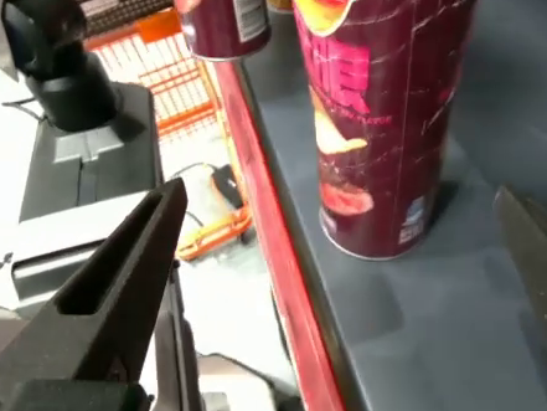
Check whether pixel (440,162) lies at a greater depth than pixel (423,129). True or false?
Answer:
True.
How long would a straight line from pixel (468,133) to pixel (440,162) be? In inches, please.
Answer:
Approx. 4.7 in.
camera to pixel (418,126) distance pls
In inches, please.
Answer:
Approx. 5.9 in.
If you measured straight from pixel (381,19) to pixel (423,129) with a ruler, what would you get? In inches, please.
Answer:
Approx. 2.1 in.
